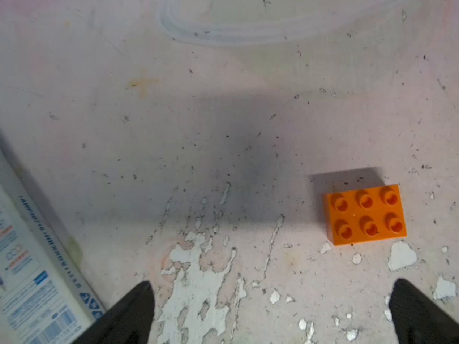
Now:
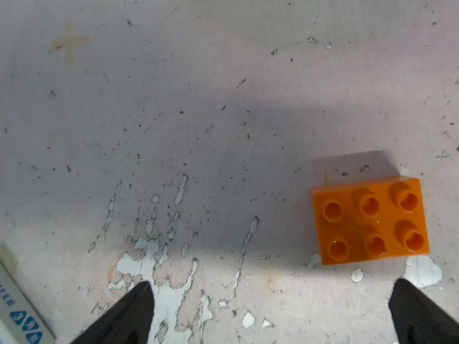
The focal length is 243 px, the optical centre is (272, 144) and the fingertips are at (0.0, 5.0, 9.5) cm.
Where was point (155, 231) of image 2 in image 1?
[202, 226]
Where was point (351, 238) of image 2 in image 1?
[354, 224]
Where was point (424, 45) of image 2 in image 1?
[397, 97]
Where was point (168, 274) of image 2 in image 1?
[211, 260]
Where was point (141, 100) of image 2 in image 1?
[197, 126]
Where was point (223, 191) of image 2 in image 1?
[257, 195]
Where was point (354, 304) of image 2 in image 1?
[355, 281]
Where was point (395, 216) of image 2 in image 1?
[384, 209]
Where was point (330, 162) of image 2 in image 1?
[336, 175]
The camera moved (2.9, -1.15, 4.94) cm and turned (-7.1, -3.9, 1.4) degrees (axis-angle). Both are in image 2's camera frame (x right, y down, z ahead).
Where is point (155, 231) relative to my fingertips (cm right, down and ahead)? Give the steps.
Match in image 1: (202, 226)
Lens distortion: small
With the camera's turn undone = (202, 226) rotated by (7.1, 3.9, -1.4) degrees = (223, 194)
Shift in x = 223 - 155 = 68 px
Pixels from centre = 223 - 272 = -49 px
Depth = (focal length · move right - pixels from centre · move ahead) / shift = (243 · 2.9 - (-49) · 4.94) / 68 = (704.7 - (-242.06)) / 68 = 946.76 / 68 = 13.9 cm
Right of the camera ≈ -6.7 cm
Down from the camera ≈ 4.6 cm
Offset = (right, down, depth) - fingertips = (-6.7, 4.6, 13.9) - (0.0, 5.0, 9.5) = (-6.7, -0.4, 4.4) cm
Would closing now pinch that exact spot? no
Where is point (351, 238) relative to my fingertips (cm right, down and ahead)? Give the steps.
Match in image 1: (354, 224)
Lens distortion: small
With the camera's turn undone = (354, 224) rotated by (7.1, 3.9, -1.4) degrees = (371, 191)
Shift in y = 191 - 238 = -47 px
Pixels from centre = 191 - 144 = 47 px
Depth = (focal length · move down - pixels from centre · move ahead) / shift = (243 · (-1.15) - 47 · 4.94) / (-47) = (-279.45 - 232.18) / (-47) = -511.63 / (-47) = 10.9 cm
Right of the camera ≈ 3.5 cm
Down from the camera ≈ 3.9 cm
Offset = (right, down, depth) - fingertips = (3.5, 3.9, 10.9) - (0.0, 5.0, 9.5) = (3.5, -1.1, 1.4) cm
Would closing now pinch that exact spot? no
